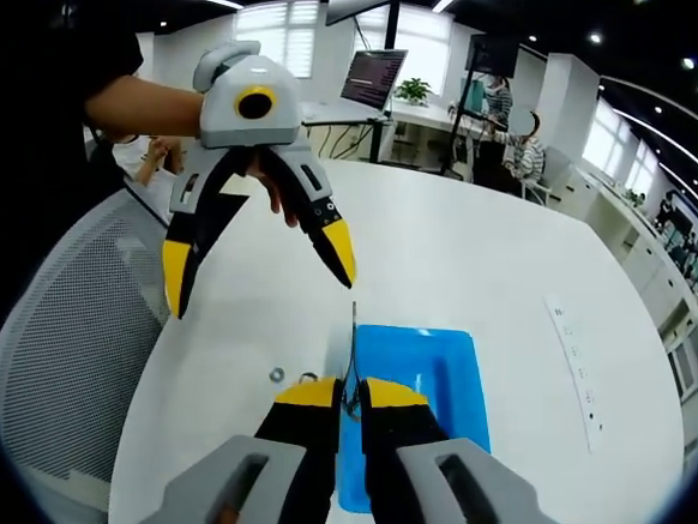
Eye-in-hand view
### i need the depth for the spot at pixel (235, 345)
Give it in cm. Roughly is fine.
25 cm.

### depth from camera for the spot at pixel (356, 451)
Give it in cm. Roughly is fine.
18 cm.

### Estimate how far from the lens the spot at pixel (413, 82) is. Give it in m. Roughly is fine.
2.33 m.

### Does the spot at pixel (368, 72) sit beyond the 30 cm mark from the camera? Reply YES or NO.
YES.

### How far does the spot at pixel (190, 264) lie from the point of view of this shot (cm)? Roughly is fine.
14 cm.

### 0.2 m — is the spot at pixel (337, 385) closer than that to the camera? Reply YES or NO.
YES.

